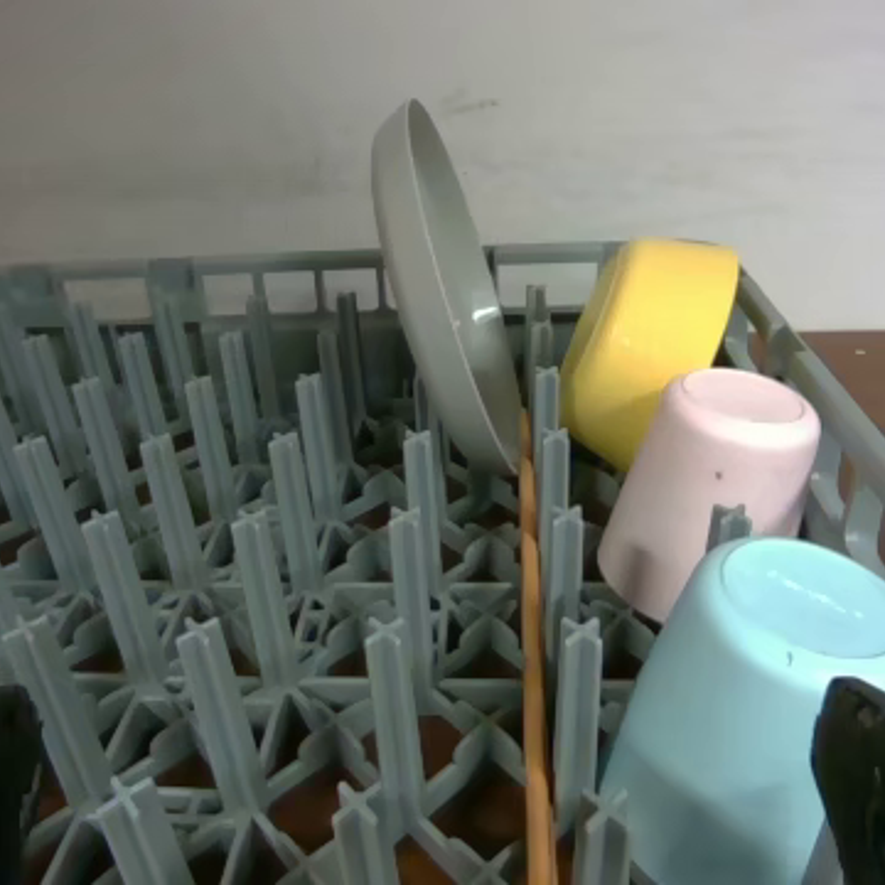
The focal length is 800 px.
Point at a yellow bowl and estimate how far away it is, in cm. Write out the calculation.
Position in the image: (655, 318)
Edge pixels: (594, 451), (690, 244)
Span in the image = sqrt((690 - 594)^2 + (451 - 244)^2) = 228 px
Real span: about 10.1 cm
Distance from the camera = focal length * real span / span in the image = 800 * 10.1 / 228 = 35.4 cm
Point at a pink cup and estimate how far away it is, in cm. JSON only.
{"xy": [731, 443], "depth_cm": 27.5}
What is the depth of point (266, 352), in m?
0.48
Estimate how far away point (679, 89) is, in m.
0.52
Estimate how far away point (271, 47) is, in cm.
53.0
